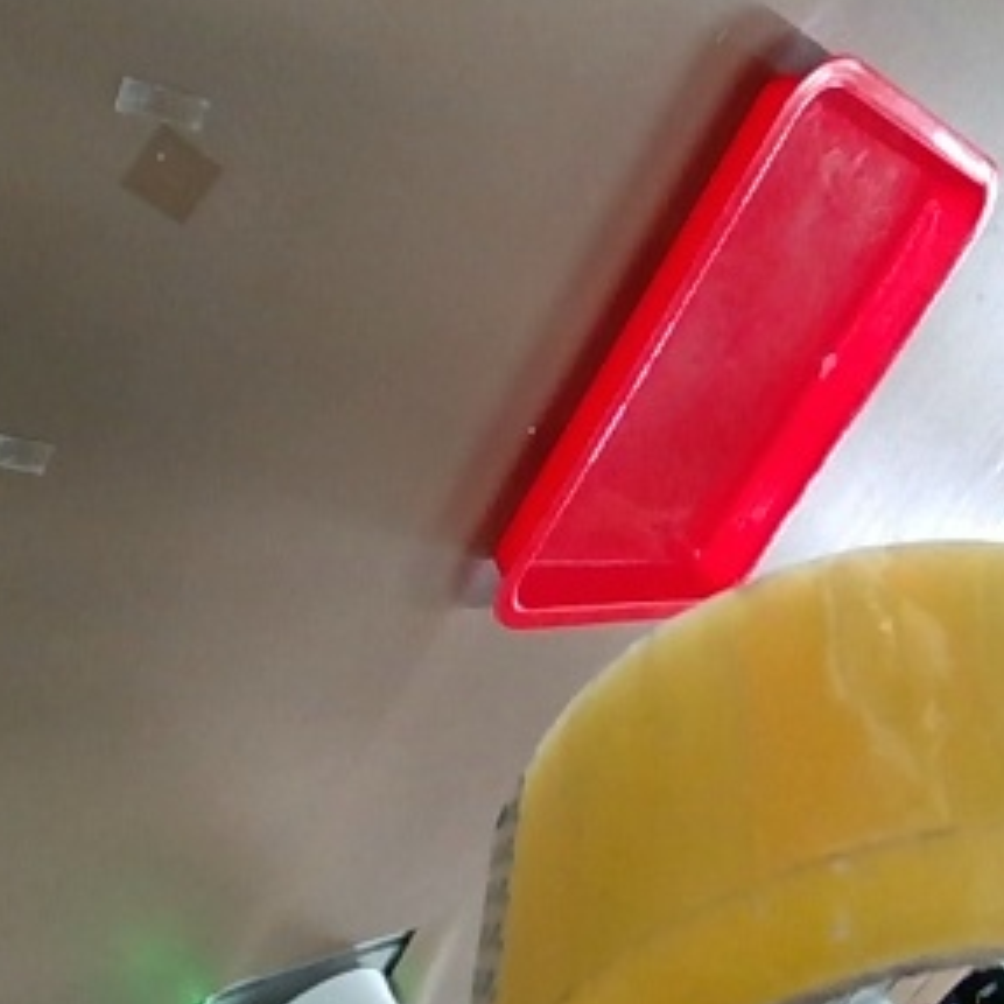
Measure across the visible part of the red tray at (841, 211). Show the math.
Physical size ≈ 33.9 cm
Edge pixels: (594, 620), (907, 98)
Size in pixels = √((907 - 594)² + (620 - 98)²) = 609 px
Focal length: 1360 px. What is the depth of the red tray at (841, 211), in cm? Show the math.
Distance from the camera = focal length · physical size / size in pixels = 1360 · 33.9 / 609 = 75.7 cm
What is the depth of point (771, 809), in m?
0.120
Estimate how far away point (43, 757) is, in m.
0.582
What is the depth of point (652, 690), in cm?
14.1
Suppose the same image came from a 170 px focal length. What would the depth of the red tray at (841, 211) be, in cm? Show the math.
Distance from the camera = focal length · physical size / size in pixels = 170 · 33.9 / 609 = 9.5 cm
